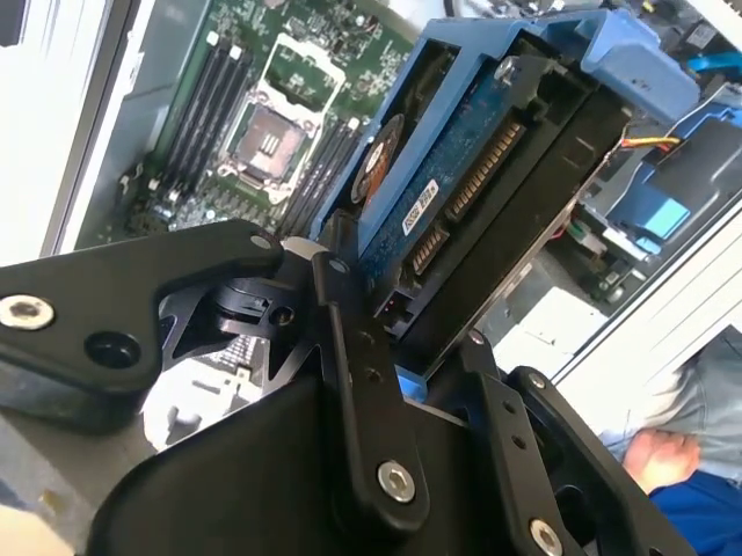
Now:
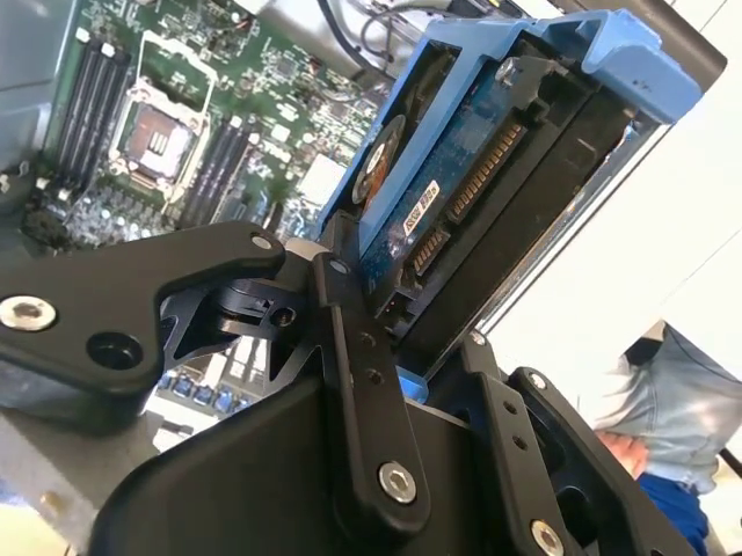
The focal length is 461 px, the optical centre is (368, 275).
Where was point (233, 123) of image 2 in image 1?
[351, 124]
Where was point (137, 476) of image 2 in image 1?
on the gripper
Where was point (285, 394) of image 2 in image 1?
on the gripper
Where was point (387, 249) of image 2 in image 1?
moved
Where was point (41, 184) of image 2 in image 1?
[153, 185]
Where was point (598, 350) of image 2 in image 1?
[672, 348]
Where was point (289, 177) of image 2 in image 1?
hidden
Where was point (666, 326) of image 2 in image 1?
hidden
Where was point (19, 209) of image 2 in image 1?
[129, 209]
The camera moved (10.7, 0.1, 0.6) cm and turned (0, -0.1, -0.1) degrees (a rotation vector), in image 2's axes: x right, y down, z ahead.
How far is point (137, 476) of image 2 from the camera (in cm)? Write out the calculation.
Same point in image 1: it moves with the camera, so can't triangulate
Depth: about 5.8 cm
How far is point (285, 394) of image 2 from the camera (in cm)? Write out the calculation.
Same point in image 1: it moves with the camera, so can't triangulate
Depth: about 8.1 cm
